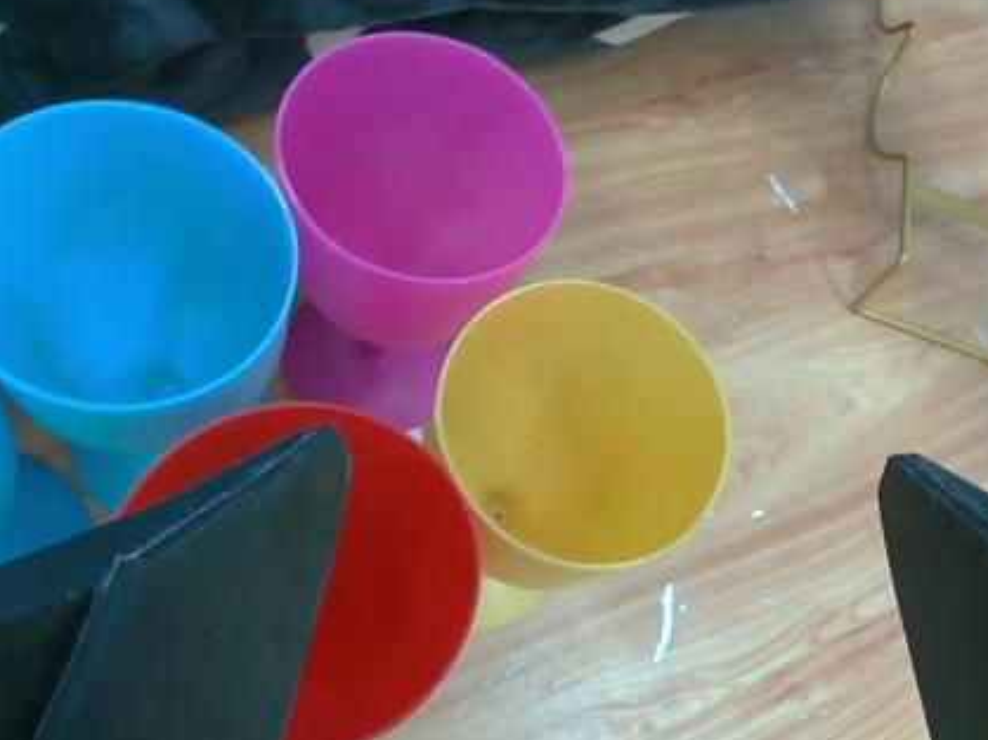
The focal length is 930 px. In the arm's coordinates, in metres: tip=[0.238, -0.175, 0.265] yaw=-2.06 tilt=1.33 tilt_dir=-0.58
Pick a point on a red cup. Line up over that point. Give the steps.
Red cup: at (403, 582)
Going straight down, the gripper lands at: (490, 575)
Gap right in the image ≈ -0.018 m
Gap up in the image ≈ 0.003 m
Image right, in the arm's axes = (cos(yaw), sin(yaw)) = (cos(-2.06), sin(-2.06)) = (-0.470, -0.883)
Image up, in the arm's axes = (-sin(yaw), cos(yaw)) = (0.883, -0.470)
Move = gap right × image right + gap up × image up = -0.018 × (-0.470, -0.883) + 0.003 × (0.883, -0.470) = (0.011, 0.014) m
New position = tip + move = (0.238, -0.175) + (0.011, 0.014) = (0.249, -0.161) m
Length of the move = √(0.011² + 0.014²) = 0.018 m
Lined up before moving (within 0.02 m)? 0.018 < 0.02, so yes
